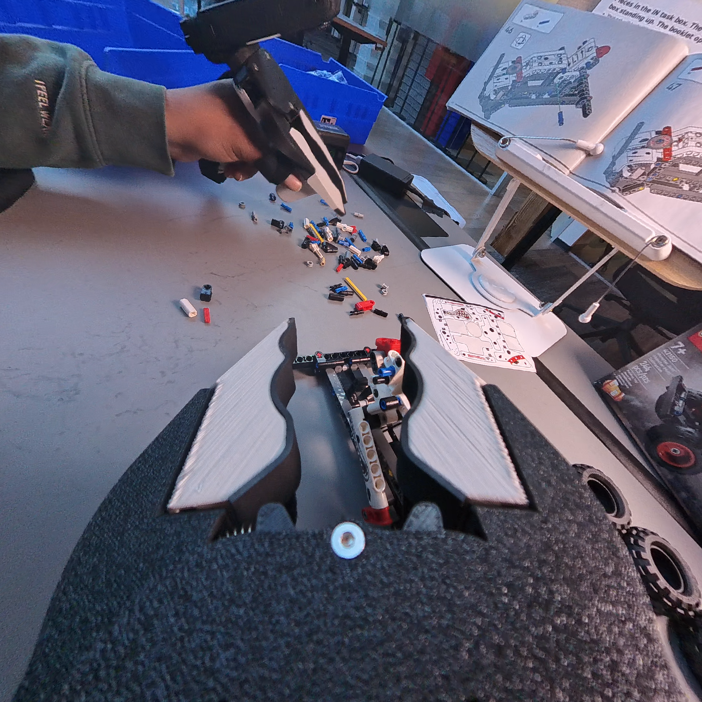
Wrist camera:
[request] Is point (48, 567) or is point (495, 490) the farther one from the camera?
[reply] point (48, 567)
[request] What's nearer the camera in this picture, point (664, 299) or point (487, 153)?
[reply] point (487, 153)
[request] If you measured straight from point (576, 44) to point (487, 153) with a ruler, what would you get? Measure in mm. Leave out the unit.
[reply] 117
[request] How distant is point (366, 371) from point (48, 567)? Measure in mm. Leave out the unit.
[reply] 217
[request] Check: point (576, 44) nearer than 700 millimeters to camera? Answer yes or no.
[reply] yes
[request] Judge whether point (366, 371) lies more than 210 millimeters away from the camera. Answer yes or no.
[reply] yes
